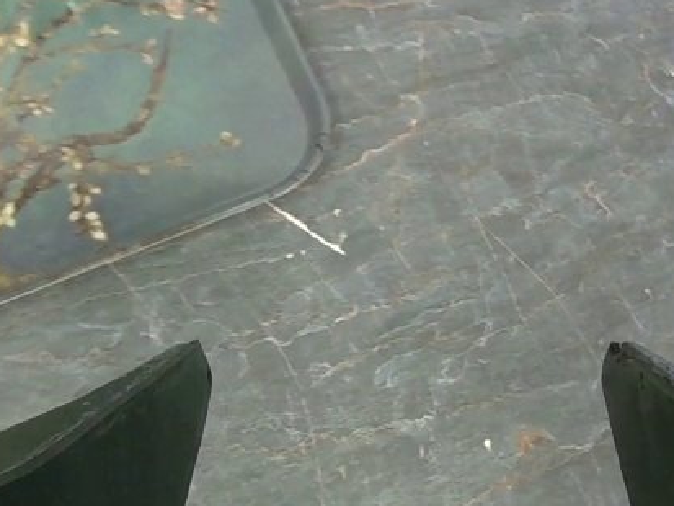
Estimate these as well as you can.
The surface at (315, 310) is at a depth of 36.1 centimeters.
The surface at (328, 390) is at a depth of 34.9 centimeters.
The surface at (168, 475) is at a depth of 12.6 centimeters.
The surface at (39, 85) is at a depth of 38.9 centimeters.
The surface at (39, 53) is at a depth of 39.5 centimeters.
